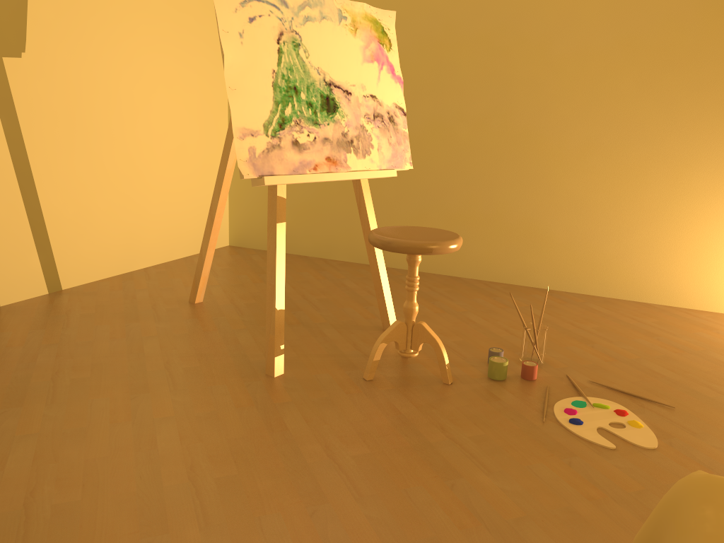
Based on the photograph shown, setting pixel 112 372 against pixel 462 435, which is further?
pixel 112 372

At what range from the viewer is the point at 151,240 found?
394 cm

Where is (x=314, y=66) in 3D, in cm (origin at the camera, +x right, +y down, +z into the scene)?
(-18, -80, 246)

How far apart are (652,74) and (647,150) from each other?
40 centimetres

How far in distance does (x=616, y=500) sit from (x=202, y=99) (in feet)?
11.7

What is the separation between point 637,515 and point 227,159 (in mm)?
2168

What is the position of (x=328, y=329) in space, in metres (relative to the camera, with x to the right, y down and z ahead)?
(-0.16, 0.27, 2.90)

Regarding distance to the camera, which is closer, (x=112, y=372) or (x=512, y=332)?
(x=112, y=372)

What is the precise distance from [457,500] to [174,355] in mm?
1361

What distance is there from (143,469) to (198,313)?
4.63ft

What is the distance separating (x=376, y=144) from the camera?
8.99 feet

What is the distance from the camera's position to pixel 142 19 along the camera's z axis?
143 inches

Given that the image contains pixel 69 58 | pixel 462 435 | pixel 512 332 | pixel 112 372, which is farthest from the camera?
pixel 69 58

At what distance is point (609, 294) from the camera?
3.68 meters

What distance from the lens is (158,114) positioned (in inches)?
152

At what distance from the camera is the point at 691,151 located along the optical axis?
337cm

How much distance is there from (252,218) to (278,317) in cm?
234

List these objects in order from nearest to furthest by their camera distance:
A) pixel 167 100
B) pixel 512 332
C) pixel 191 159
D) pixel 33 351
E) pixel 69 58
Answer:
1. pixel 33 351
2. pixel 512 332
3. pixel 69 58
4. pixel 167 100
5. pixel 191 159

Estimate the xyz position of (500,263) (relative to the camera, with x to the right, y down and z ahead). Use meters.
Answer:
(0.86, -0.05, 3.91)

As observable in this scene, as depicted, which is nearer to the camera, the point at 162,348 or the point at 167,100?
the point at 162,348

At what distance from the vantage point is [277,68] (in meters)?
2.30

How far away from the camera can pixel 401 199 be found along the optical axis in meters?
4.09

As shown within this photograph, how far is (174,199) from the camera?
4081 mm
